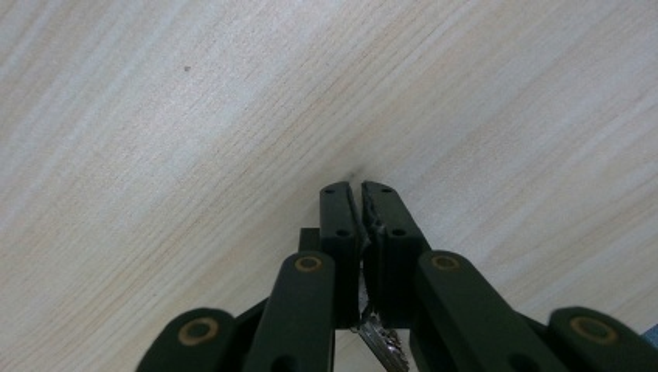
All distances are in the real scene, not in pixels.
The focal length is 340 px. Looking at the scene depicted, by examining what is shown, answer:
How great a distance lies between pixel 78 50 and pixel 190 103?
35 mm

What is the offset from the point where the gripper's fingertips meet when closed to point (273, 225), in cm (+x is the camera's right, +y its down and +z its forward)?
(-2.9, 0.6, 0.2)

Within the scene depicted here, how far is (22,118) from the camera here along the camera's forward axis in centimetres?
10.4

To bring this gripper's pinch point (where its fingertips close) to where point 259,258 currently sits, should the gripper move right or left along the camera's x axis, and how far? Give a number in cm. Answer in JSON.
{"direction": "left", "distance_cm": 3.4}

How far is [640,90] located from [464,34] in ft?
0.20

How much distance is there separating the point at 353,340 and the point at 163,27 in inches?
4.92

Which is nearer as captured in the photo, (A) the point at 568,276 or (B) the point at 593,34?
(B) the point at 593,34

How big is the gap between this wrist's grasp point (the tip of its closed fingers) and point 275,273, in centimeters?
3.8

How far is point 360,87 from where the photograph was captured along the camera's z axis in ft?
0.34

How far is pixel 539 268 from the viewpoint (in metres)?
0.12

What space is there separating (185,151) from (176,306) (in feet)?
0.19

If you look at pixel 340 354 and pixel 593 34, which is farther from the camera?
pixel 340 354

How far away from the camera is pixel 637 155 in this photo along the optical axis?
11.3 cm

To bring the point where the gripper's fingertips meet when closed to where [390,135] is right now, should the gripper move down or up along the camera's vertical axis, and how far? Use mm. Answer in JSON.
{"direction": "up", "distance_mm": 24}

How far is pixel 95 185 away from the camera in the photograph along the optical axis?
11.0 centimetres

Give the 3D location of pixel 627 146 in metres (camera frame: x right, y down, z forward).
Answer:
(0.101, -0.013, 0.112)

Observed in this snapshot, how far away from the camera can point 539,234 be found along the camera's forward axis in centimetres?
12.0

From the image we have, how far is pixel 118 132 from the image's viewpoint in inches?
4.16

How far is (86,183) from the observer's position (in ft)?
0.36

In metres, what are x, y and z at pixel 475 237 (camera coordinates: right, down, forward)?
(0.052, 0.018, 0.120)

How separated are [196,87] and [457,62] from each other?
3.18 inches

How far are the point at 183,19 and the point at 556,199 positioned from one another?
0.441 ft

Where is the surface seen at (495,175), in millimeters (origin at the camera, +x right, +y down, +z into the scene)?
(57, -4, 114)

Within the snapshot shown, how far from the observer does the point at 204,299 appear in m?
0.12

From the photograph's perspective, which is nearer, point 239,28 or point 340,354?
point 239,28
